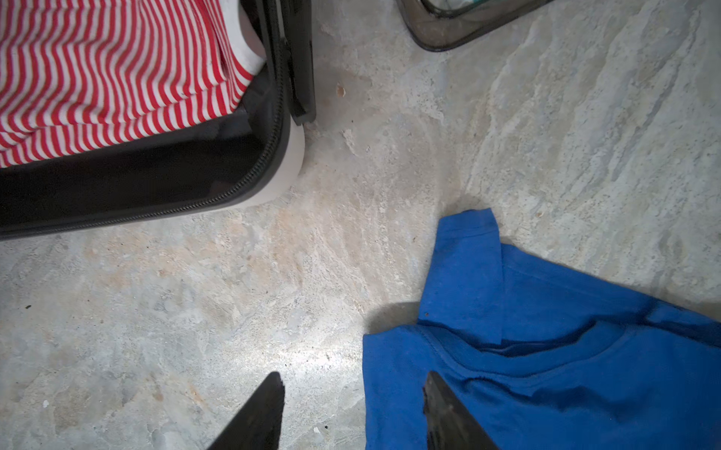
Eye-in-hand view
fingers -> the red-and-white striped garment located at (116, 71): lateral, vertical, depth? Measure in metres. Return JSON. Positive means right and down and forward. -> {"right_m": -0.180, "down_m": -0.111, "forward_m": 0.178}
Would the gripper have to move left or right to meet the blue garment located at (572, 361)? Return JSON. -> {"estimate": "right"}
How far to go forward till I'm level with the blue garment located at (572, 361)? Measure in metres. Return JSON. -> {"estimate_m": 0.081}
